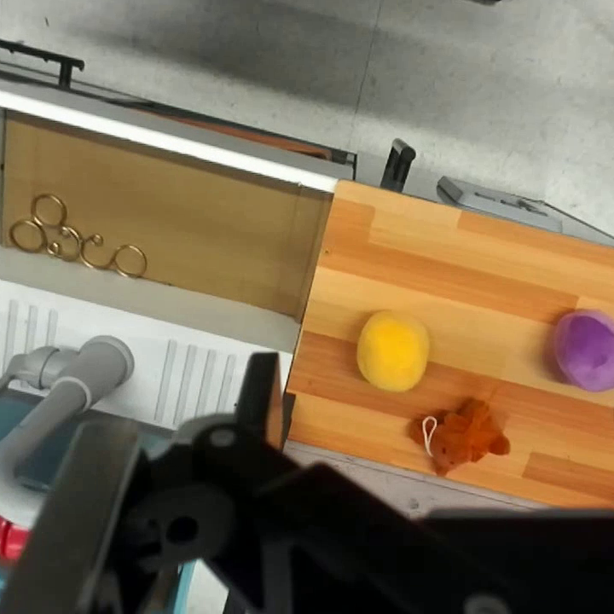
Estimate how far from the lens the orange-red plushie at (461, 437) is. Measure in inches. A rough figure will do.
Around 21 in.
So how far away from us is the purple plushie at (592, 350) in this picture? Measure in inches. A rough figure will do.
About 19 in.
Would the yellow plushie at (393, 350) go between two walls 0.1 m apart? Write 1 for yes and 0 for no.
1
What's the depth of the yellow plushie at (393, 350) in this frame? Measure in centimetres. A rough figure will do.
51 cm from the camera.
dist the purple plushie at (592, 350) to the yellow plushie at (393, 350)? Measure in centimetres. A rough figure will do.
Best guess: 16 cm.
